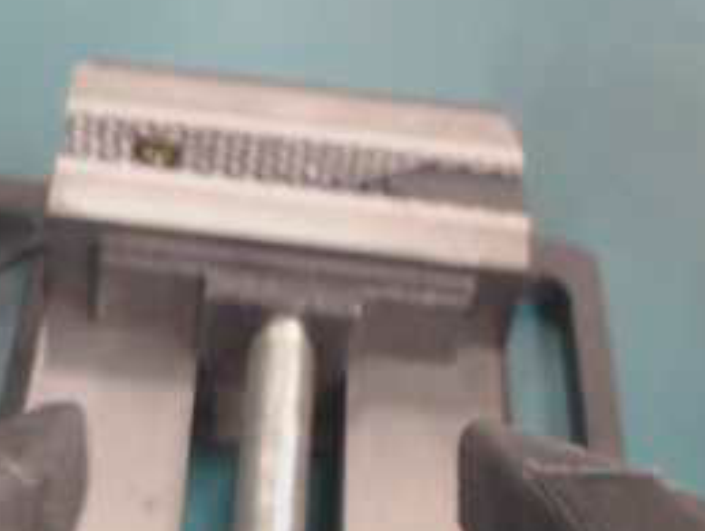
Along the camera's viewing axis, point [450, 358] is 15.2 in out.
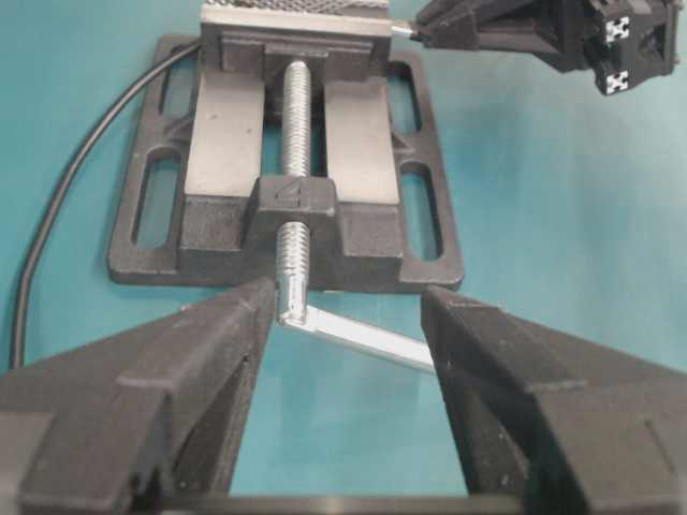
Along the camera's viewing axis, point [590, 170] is 15.9 in out.
